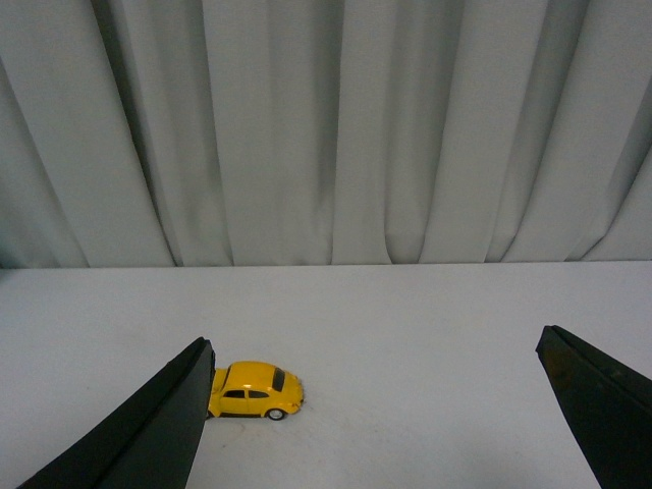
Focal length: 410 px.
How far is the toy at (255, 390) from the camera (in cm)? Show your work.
Actual span ≈ 4.9 cm
Endpoints: (255, 416), (257, 362)
Span in the image = √((257 − 255)² + (416 − 362)²) = 54 px
Depth = focal length × actual span / span in the image = 410 × 4.9 / 54 = 37.2 cm
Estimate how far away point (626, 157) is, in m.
0.488
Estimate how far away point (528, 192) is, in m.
0.525
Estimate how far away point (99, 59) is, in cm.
42.7
